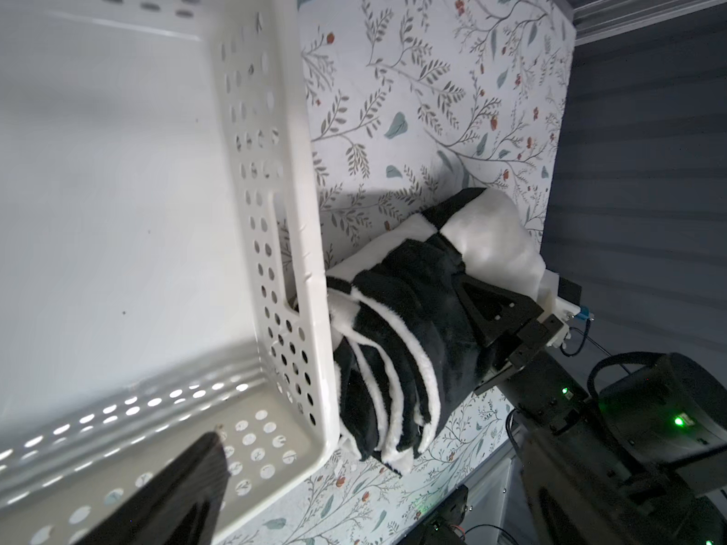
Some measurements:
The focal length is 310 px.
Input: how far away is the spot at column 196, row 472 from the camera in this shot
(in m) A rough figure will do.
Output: 0.08 m
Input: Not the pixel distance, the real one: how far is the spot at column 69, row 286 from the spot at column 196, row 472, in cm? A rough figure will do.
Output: 15 cm
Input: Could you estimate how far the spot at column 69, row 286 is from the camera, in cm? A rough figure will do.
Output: 17 cm
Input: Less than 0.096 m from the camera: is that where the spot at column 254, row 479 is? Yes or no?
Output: no
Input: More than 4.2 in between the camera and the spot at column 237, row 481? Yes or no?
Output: yes
